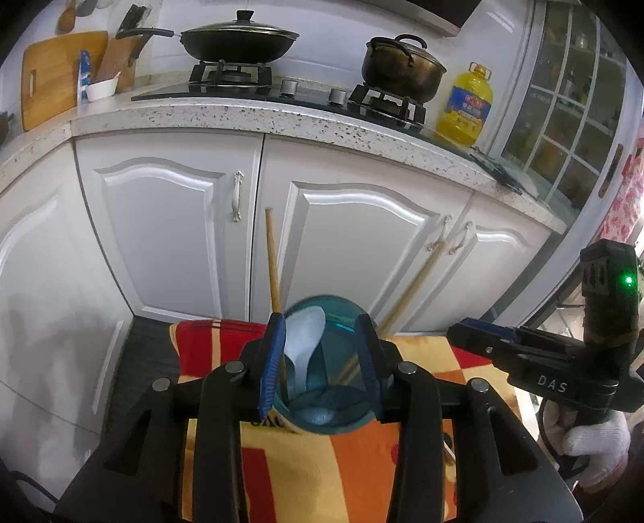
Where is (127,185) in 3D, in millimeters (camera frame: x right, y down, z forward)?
(-403, -164, 389)

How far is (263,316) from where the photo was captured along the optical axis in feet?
2.382

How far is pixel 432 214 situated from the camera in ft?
1.631

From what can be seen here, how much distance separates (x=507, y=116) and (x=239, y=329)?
4.250ft

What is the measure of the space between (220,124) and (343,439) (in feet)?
1.583

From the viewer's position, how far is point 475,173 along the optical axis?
39.6 cm

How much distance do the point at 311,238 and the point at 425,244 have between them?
0.274 metres

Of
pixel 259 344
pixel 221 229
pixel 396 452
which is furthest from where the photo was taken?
pixel 221 229

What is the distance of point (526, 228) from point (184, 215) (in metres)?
0.890

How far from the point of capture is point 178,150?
1.181 ft

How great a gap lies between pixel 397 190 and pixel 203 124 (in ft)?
1.219

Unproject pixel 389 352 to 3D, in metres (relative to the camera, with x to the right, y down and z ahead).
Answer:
(0.028, 0.035, 0.089)

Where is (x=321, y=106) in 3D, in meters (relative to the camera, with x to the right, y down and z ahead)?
(0.006, -0.287, 0.388)

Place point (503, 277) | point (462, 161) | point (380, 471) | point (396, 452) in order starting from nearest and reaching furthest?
1. point (380, 471)
2. point (396, 452)
3. point (462, 161)
4. point (503, 277)

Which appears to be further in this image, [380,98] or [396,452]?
[380,98]

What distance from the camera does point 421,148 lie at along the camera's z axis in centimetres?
36.7

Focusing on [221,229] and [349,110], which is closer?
[349,110]

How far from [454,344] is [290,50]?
0.971 metres

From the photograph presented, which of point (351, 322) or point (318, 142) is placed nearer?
point (351, 322)

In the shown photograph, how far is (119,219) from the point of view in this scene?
445 millimetres

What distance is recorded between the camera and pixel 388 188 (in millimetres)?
451

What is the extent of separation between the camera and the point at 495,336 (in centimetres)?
13.6

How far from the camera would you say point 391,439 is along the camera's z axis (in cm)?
26.2
